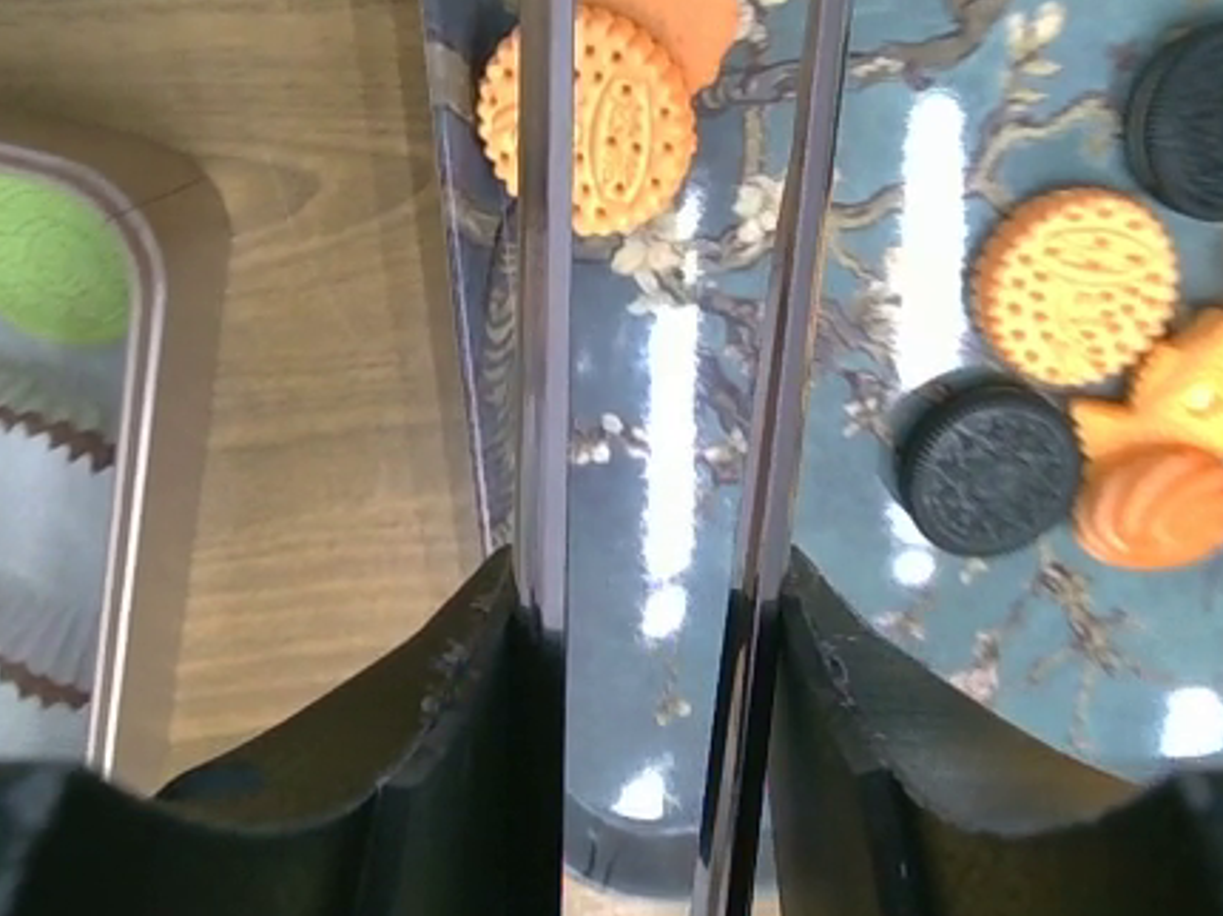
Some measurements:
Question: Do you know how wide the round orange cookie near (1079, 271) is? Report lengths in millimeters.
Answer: approx. 47 millimeters

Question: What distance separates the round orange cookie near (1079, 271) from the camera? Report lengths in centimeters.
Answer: approx. 26.4 centimeters

